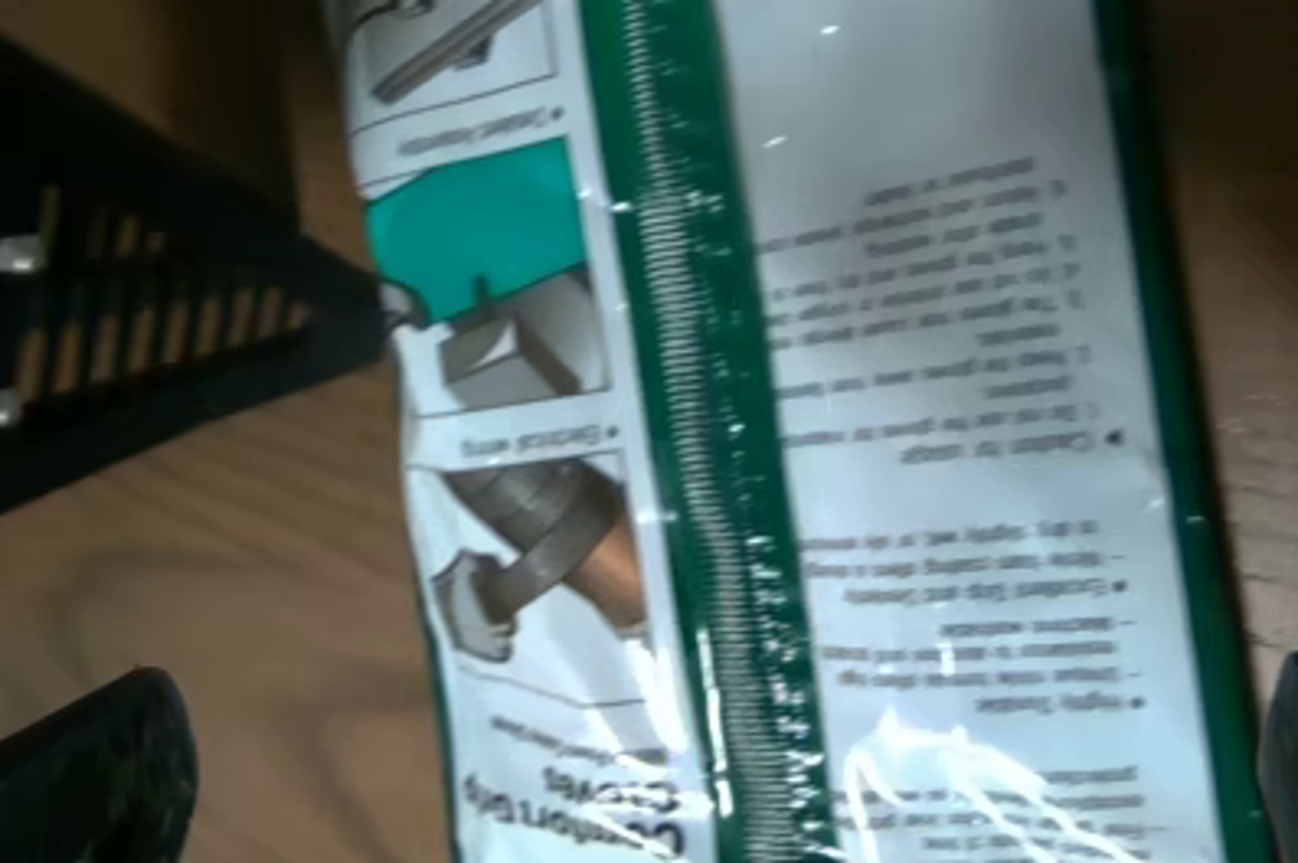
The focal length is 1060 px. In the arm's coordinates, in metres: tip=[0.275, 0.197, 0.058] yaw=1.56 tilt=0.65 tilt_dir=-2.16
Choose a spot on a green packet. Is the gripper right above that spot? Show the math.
Green packet: at (832, 609)
Spot straight below the gripper: (936, 600)
Offset right in the picture ~ -0.014 m
Offset up in the picture ~ -0.003 m
Picture right, in the arm's axes = (cos(yaw), sin(yaw)) = (cos(1.56), sin(1.56)) = (0.011, 1.000)
Picture up, in the arm's axes = (-sin(yaw), cos(yaw)) = (-1.000, 0.011)
Move = offset right * picture right + offset up * picture up = -0.014 * (0.011, 1.000) + (-0.003) * (-1.000, 0.011) = (0.003, -0.014) m
Target = tip + move = (0.275, 0.197) + (0.003, -0.014) = (0.278, 0.183) m
Length of the move = sqrt(0.003**2 + (-0.014)**2) = 0.014 m
Lined up (within 0.02 m)? 0.014 < 0.02, so yes
